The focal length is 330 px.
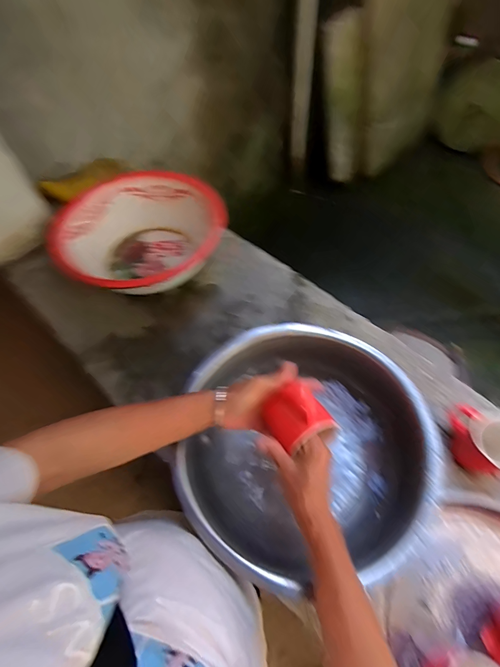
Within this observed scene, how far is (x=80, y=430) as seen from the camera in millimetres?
378

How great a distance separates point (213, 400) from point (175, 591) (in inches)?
7.73

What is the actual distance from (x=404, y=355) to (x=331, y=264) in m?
1.514

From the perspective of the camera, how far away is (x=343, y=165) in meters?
1.961

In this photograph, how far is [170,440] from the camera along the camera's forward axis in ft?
1.395

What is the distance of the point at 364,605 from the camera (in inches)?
12.34

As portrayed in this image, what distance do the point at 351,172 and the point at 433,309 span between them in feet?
3.161

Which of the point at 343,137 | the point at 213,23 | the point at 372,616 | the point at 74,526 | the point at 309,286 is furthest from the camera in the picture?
the point at 343,137

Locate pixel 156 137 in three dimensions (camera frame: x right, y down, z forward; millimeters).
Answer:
(-291, -613, 1042)

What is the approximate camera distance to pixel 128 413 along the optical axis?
402 millimetres

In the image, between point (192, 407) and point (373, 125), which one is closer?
point (192, 407)

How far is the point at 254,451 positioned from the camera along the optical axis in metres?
0.524

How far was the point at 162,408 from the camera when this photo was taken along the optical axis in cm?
41.3

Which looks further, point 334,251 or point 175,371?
point 334,251

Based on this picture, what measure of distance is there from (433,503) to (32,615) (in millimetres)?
420

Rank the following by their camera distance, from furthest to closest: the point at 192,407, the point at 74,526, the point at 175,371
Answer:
the point at 175,371 → the point at 192,407 → the point at 74,526

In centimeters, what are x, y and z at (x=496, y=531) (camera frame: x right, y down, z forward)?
(37.1, 29.8, 50.2)

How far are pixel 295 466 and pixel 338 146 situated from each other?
198.0cm

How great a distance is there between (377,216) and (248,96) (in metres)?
1.063

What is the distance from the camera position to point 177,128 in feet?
3.600

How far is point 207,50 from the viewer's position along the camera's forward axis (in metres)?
1.049

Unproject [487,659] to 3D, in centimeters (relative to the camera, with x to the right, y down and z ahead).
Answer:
(27.5, 37.8, 38.7)

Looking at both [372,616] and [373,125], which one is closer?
[372,616]
